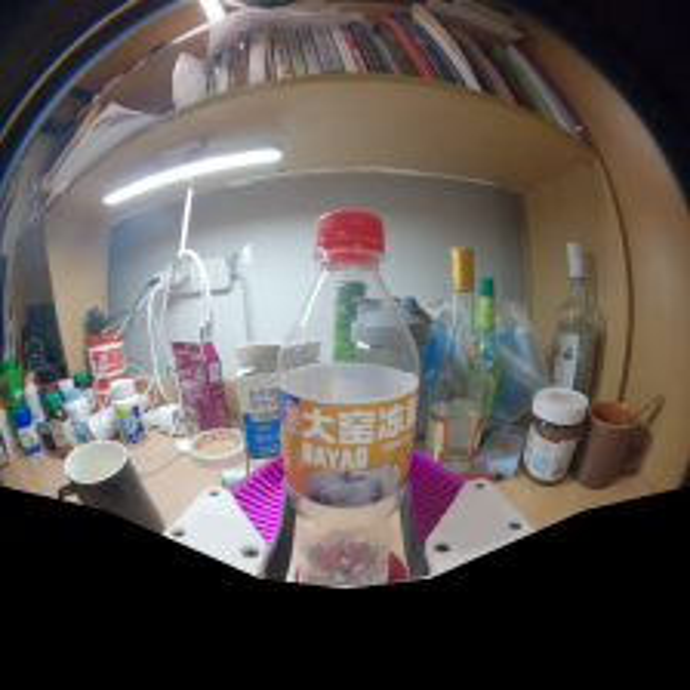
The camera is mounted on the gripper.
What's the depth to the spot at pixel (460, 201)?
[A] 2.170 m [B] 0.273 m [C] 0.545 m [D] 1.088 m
C

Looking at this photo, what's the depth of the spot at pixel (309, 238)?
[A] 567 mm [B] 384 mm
A

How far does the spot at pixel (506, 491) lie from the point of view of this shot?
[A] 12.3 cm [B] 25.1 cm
B

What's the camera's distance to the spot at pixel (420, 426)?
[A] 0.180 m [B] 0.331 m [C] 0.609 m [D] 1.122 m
B

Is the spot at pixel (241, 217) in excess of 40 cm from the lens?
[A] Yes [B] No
A

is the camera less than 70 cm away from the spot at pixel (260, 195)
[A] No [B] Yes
B

